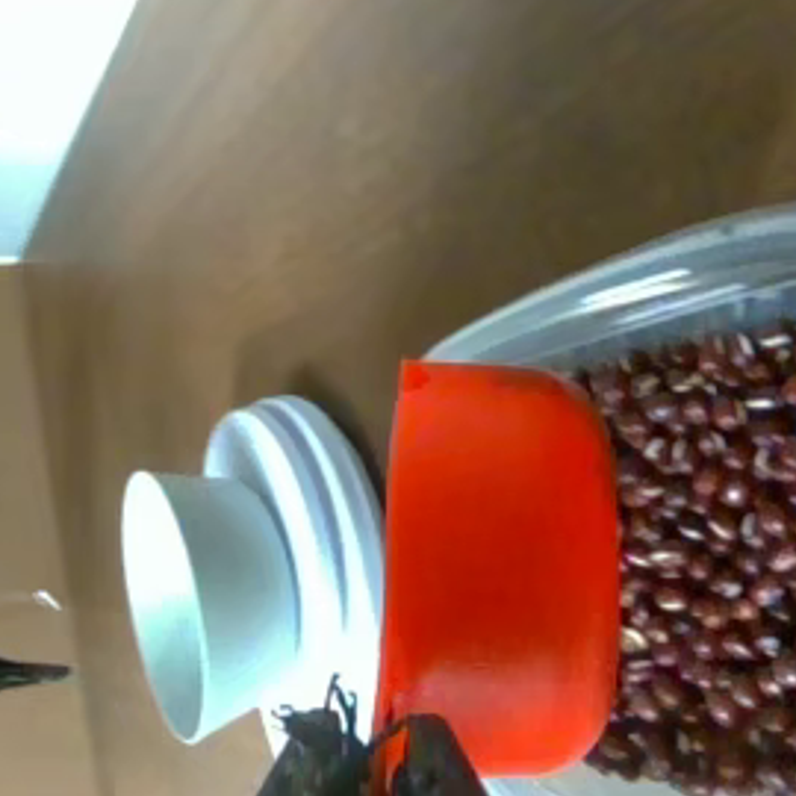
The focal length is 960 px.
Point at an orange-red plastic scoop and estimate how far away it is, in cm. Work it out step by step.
Position in the image: (499, 658)
Endpoints: (493, 774), (511, 370)
Apparent size = √((511 − 493)² + (774 − 370)²) = 404 px
Real size ≈ 5.0 cm
Depth = focal length × real size ÷ apparent size = 960 × 5.0 ÷ 404 = 11.9 cm
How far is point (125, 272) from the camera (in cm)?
75.2
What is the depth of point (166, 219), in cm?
64.1
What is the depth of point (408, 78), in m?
0.354
